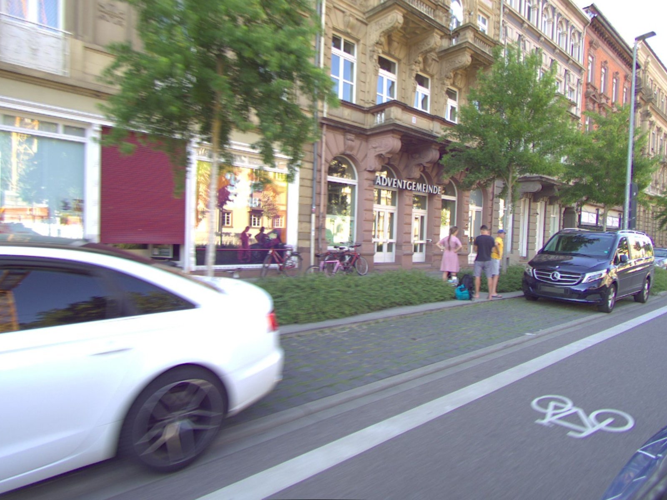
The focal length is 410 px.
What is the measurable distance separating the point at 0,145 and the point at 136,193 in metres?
2.76

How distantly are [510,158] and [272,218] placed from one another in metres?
7.37

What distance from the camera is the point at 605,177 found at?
19603 mm

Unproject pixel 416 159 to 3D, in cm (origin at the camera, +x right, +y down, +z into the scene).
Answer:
(326, -344, 1635)

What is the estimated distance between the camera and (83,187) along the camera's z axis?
30.7 feet

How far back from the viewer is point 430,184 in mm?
17350

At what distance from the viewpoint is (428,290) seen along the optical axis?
30.4 ft

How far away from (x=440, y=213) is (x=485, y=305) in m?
9.23

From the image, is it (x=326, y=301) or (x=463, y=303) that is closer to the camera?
(x=326, y=301)

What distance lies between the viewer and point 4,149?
27.5 feet

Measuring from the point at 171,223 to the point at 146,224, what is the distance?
0.63 meters

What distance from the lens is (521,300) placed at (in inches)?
413

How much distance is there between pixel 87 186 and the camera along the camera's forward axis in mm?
9320

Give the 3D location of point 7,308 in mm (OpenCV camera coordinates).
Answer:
(-2639, 452, 3261)

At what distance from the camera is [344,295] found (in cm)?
756

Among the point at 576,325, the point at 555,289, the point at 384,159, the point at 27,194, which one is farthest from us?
the point at 384,159

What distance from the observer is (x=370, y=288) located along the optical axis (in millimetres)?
8271

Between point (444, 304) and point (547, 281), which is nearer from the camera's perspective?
point (444, 304)

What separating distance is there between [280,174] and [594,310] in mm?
9028

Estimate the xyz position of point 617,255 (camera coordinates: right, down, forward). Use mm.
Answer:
(6647, 114, 9964)

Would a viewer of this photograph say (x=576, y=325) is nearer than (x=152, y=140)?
No

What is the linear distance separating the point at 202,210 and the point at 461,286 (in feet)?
23.0

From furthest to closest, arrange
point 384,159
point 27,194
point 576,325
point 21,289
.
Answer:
point 384,159 → point 27,194 → point 576,325 → point 21,289
